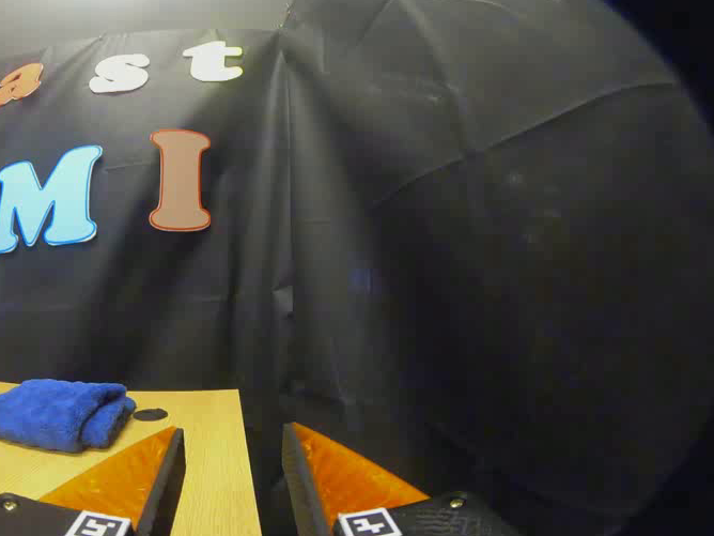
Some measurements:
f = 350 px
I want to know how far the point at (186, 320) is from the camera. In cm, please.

60.8 cm.

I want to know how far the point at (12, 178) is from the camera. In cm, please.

48.3 cm.

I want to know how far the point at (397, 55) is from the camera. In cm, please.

59.9 cm.

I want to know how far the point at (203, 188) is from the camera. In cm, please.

65.5 cm.

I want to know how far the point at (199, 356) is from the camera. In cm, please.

61.0 cm.

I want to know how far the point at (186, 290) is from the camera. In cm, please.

61.8 cm.

